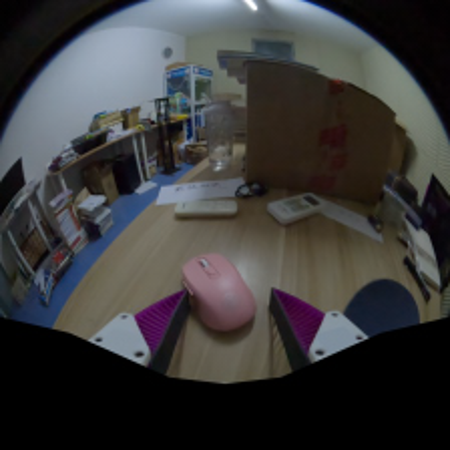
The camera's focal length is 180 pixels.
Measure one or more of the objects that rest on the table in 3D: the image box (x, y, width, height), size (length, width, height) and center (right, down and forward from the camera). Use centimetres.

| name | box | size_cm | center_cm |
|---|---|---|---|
| pink computer mouse | [183, 253, 72, 78] | [8.8, 5.8, 4.1] | [-0.9, 7.6, 18.3] |

